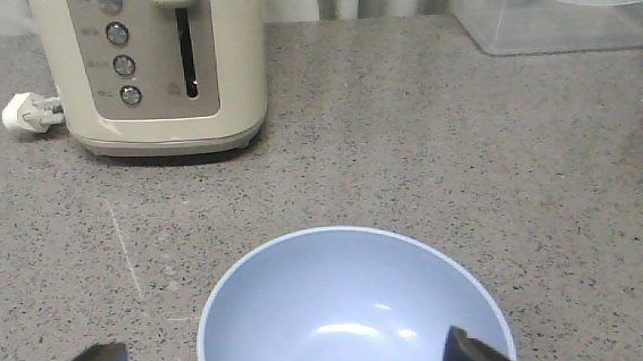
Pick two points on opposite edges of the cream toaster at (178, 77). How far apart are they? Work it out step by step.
True size: about 14.2 cm
Endpoints: (53, 77), (265, 77)
Size in pixels = 265 - 53 = 212 px
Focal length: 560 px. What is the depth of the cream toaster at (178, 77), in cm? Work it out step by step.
Distance from the camera = focal length * true size / size in pixels = 560 * 14.2 / 212 = 37.5 cm
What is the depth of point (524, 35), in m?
0.524
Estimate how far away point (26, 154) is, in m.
0.436
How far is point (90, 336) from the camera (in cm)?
31.0
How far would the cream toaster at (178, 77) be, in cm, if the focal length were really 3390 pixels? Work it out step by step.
Distance from the camera = focal length * true size / size in pixels = 3390 * 14.2 / 212 = 227.1 cm
